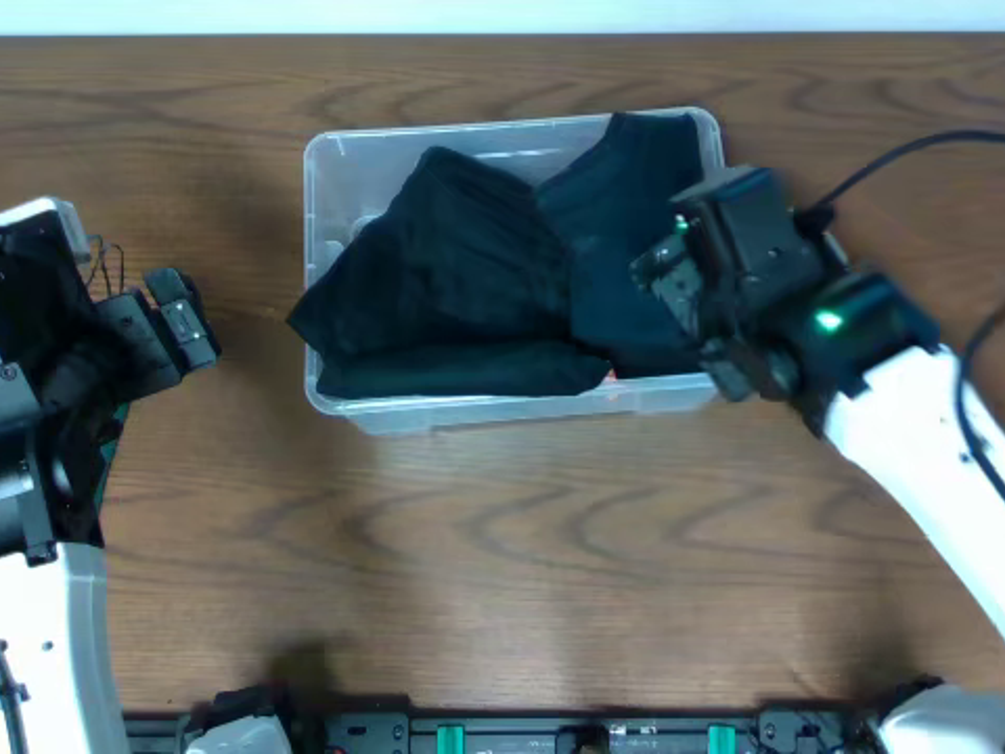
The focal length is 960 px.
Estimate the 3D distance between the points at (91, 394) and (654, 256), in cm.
37.8
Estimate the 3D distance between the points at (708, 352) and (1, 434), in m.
0.44
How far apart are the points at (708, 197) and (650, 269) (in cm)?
14.6
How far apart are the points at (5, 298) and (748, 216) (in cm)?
38.7
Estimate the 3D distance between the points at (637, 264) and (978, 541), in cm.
31.6
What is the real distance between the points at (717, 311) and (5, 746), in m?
0.45
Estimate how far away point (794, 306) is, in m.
0.54
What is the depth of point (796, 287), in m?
0.54
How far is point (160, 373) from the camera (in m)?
0.59
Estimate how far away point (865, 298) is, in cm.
49.9
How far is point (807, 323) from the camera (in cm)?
49.6
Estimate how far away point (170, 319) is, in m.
0.60
